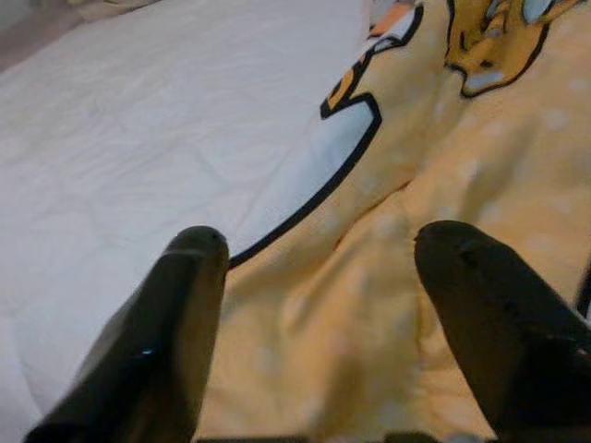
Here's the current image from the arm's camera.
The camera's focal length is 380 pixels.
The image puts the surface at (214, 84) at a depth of 497mm.
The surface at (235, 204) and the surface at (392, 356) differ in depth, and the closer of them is the surface at (392, 356).
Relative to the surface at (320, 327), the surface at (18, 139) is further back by 455mm.
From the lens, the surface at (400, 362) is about 147mm away.
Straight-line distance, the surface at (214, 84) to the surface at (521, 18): 354mm.
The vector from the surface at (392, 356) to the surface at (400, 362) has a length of 4mm.
